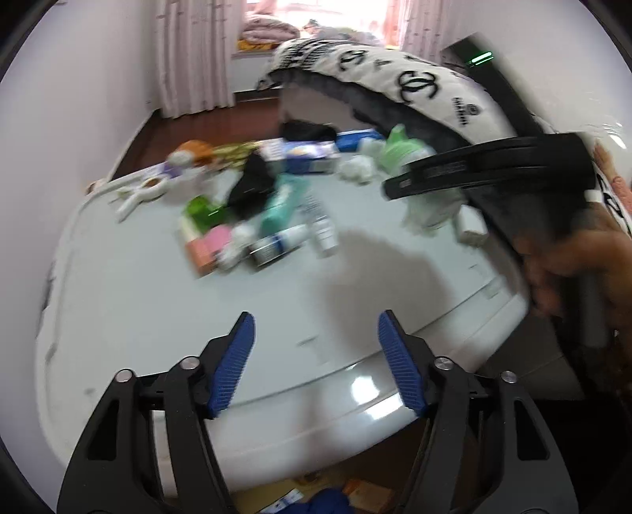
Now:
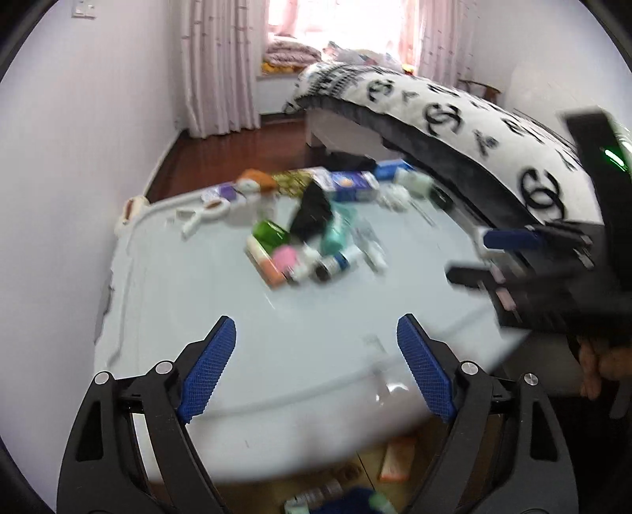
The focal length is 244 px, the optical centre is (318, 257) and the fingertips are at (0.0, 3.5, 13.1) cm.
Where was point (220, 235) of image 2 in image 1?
[155, 215]
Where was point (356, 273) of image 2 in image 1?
[298, 255]
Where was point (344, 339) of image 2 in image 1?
[275, 336]
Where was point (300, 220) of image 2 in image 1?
[234, 195]
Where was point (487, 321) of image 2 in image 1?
[461, 316]
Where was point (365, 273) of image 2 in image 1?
[308, 255]
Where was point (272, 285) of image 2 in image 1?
[199, 270]
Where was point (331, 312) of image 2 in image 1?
[263, 303]
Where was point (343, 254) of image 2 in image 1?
[285, 233]
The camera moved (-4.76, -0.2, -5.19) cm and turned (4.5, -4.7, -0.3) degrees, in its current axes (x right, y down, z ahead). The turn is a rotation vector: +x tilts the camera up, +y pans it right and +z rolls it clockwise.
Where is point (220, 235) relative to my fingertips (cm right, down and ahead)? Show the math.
Match in image 1: (155, 215)
Lens distortion: too large to triangulate
Estimated depth ≈ 34.0 cm
Right of the camera ≈ -14.5 cm
Down from the camera ≈ -3.3 cm
From the fingertips = (right, down, depth) - fingertips = (-14.5, -3.3, 34.0) - (0.0, 3.5, 13.1) = (-14.5, -6.8, 20.9) cm
If I closed now, would that point be between the fingertips? no
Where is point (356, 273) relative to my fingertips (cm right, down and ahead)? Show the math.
Match in image 1: (298, 255)
Lens distortion: small
Without the rotation = (298, 255) rotated by (-4.5, 4.7, 0.3) degrees = (318, 274)
Disparity in x = 318 - 356 = -38 px
Pixels from centre = 318 - 318 = 0 px
Depth = (focal length · move right - pixels from centre · move ahead) / disparity = (244 · (-4.76) - 0 · (-5.19)) / (-38) = (-1161.44 - 0) / (-38) = -1161.44 / (-38) = 30.6 cm
Right of the camera = (x - centre x) · depth / focal length = (356 - 318) · 30.6 / 244 = 4.8 cm
Down from the camera = (y - centre y) · depth / focal length = (273 - 257) · 30.6 / 244 = 2.0 cm
From the fingertips = (right, down, depth) - fingertips = (4.8, 2.0, 30.6) - (0.0, 3.5, 13.1) = (4.8, -1.5, 17.5) cm
If I closed now, would that point be between the fingertips? no
